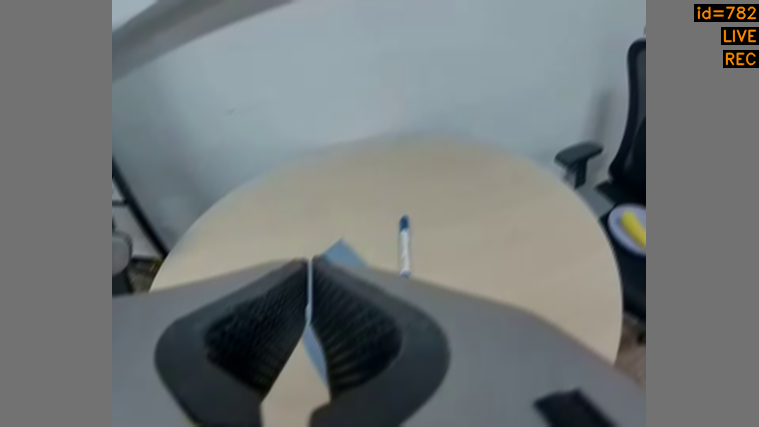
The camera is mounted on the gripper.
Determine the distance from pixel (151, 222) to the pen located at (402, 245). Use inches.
Roughly 62.8 inches.
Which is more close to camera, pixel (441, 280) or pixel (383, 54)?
Pixel (441, 280).
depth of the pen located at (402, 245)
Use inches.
Roughly 18.7 inches.
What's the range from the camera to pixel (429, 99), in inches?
Roughly 34.0 inches.
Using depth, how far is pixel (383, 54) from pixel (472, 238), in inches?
Roughly 26.6 inches.
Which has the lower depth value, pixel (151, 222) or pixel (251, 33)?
Pixel (251, 33).
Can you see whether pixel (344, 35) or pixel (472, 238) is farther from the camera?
Pixel (344, 35).
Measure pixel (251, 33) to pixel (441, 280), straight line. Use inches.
Roughly 37.4 inches.
